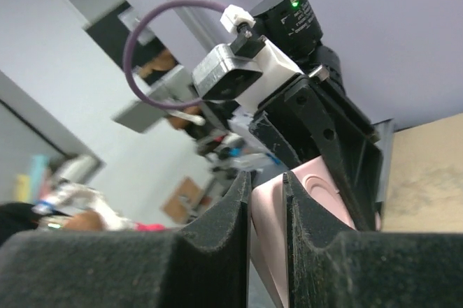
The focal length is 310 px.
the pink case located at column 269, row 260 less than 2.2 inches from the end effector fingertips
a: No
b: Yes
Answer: b
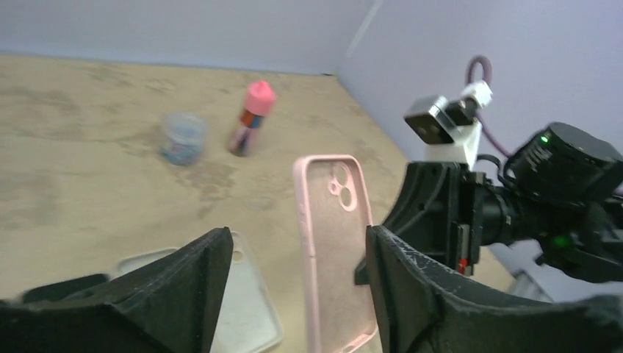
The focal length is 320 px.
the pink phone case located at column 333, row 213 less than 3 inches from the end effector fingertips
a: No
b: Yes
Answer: a
